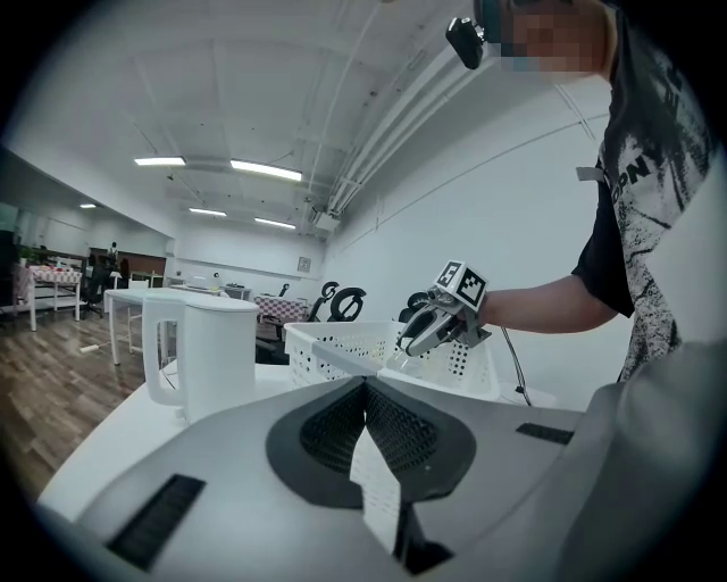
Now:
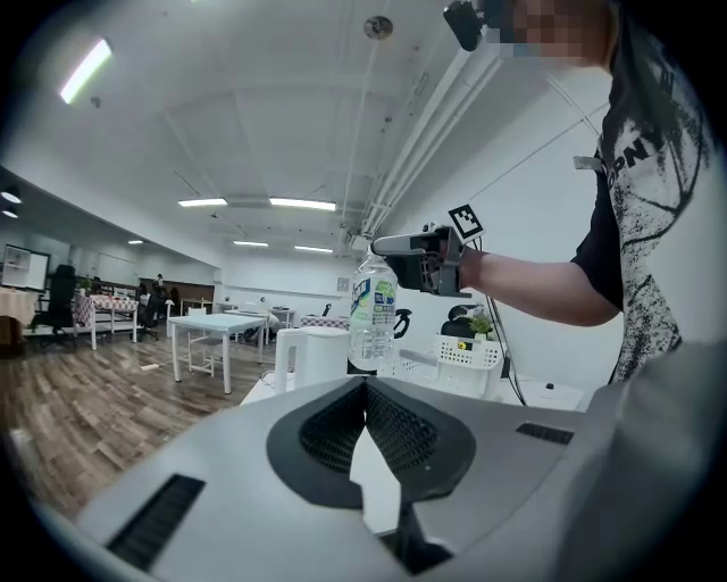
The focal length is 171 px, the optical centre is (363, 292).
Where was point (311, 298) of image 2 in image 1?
[269, 276]
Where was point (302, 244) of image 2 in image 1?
[263, 217]
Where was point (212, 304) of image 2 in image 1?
[163, 278]
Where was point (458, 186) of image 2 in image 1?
[436, 169]
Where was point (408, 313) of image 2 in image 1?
[361, 293]
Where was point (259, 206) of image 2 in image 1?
[220, 170]
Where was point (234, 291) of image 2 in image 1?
[187, 265]
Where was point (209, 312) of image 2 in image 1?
[154, 285]
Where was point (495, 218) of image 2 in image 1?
[473, 204]
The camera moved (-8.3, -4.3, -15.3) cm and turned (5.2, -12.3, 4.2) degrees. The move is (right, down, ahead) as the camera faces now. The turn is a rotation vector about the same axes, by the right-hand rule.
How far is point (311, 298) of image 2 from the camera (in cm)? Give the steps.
In image 1: (269, 276)
Lens distortion: small
Corrected for the turn = (269, 276) rotated by (-5.2, 12.3, -4.2) degrees = (312, 297)
Parallax in x = 312 - 311 = 1 px, too small to triangulate
Depth by eye: about 597.9 cm
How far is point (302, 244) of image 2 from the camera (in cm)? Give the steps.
In image 1: (263, 217)
Lens distortion: too large to triangulate
Depth by eye: about 563.2 cm
